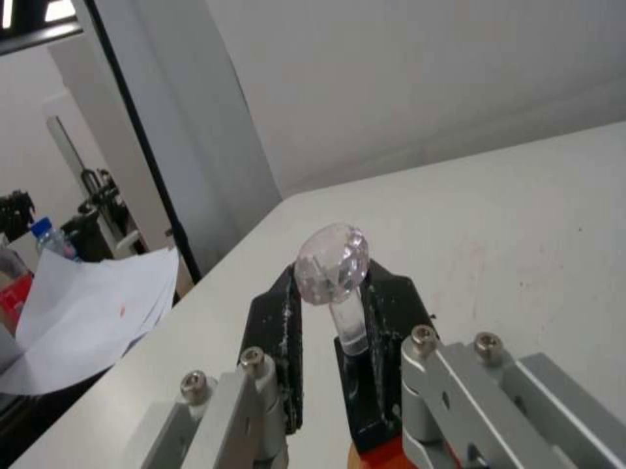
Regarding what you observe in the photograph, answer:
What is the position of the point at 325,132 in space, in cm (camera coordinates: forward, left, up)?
(43.9, -1.6, 11.0)

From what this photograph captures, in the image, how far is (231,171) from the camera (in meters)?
0.629

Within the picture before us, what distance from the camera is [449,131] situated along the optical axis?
378 mm

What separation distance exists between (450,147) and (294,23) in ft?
0.738

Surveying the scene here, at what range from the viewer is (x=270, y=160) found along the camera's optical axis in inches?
21.30

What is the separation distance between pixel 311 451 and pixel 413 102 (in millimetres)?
320

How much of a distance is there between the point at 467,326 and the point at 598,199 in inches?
4.53

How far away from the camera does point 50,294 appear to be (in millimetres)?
638

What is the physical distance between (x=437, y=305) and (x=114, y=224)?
245.7 cm

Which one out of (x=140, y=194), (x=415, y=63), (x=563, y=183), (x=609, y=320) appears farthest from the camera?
(x=140, y=194)

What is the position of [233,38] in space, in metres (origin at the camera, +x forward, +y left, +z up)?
(0.475, 0.122, 0.227)

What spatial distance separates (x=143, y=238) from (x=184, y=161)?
5.665 feet

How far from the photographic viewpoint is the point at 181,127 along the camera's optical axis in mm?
666

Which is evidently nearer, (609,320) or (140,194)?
(609,320)

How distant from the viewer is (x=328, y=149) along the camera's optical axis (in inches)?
17.65

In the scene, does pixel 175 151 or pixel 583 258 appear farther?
pixel 175 151

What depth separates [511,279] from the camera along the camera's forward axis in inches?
7.40

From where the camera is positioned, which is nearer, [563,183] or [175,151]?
[563,183]

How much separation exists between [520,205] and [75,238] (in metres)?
0.925

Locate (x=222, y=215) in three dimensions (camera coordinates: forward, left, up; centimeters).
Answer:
(72.1, 20.9, 3.8)

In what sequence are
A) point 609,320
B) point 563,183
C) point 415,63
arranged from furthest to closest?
point 415,63 → point 563,183 → point 609,320

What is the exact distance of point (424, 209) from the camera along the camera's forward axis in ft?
0.973

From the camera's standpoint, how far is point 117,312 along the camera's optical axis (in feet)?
2.044
